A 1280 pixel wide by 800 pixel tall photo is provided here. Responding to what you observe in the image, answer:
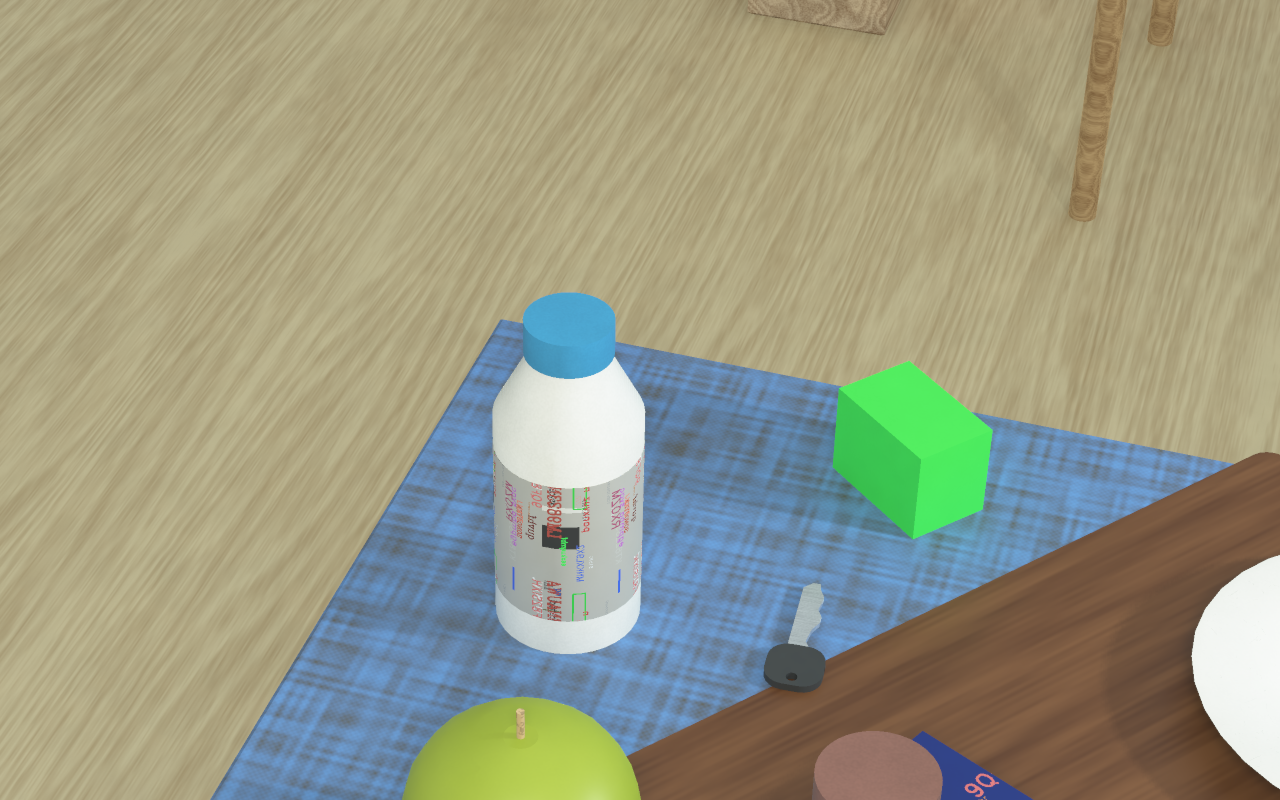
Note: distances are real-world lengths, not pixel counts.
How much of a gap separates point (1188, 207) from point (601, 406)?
1.954 meters

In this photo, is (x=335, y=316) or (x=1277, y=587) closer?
(x=1277, y=587)

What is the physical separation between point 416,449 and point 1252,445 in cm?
75.1

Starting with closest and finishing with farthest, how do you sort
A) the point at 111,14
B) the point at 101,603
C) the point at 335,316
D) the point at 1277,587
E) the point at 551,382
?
the point at 551,382
the point at 1277,587
the point at 101,603
the point at 335,316
the point at 111,14

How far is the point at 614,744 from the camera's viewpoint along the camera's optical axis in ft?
2.660

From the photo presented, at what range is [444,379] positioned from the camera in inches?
97.45

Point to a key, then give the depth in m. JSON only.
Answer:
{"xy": [797, 649], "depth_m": 0.923}

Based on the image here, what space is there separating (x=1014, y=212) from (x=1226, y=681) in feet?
6.062

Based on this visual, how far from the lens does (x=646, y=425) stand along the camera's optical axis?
1026mm

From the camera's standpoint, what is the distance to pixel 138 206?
8.840 feet

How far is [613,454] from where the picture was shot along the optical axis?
0.876 m

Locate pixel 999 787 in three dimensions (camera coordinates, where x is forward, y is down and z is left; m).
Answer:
(0.855, 0.123, -0.114)

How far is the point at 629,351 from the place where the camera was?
1063mm

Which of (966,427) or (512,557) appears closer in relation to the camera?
(512,557)

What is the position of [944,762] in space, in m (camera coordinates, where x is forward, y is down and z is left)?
(0.863, 0.116, -0.098)

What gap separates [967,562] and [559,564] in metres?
0.159

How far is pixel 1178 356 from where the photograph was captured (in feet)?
8.287

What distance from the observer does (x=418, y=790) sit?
0.797 m
